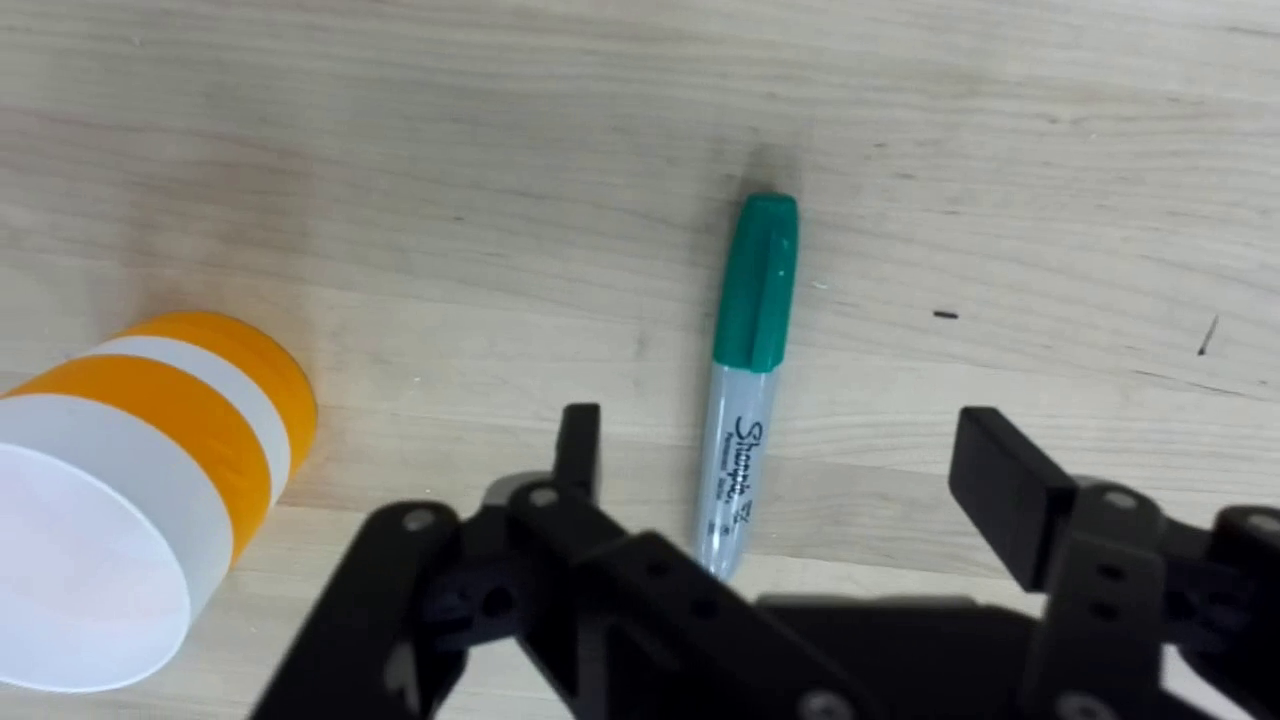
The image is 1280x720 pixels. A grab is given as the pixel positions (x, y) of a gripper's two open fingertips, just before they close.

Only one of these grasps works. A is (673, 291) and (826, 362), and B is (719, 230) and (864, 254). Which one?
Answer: A

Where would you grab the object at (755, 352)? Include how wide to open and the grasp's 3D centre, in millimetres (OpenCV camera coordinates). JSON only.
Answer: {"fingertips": [[675, 396], [805, 402]], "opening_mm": 43, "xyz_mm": [32, 12, 242]}

